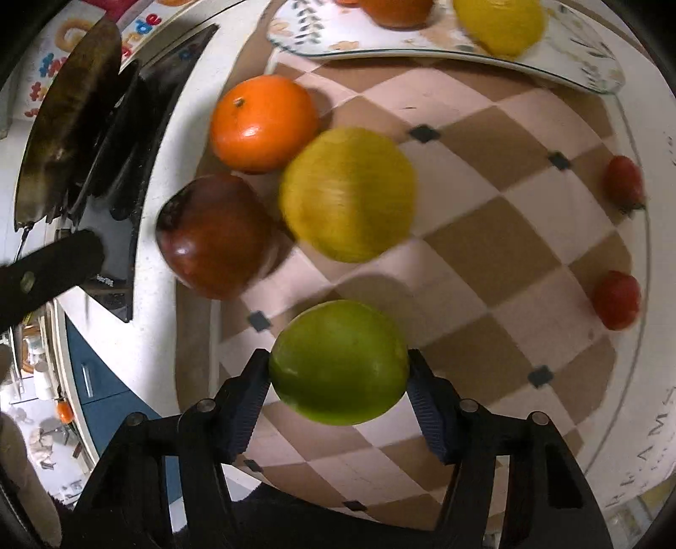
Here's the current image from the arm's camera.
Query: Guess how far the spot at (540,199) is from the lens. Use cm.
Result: 9.7cm
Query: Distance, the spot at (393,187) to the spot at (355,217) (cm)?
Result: 1.8cm
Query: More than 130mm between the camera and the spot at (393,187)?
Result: No
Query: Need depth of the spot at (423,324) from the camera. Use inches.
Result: 4.7in
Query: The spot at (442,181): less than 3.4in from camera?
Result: No
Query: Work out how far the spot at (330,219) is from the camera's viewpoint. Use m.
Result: 0.094m
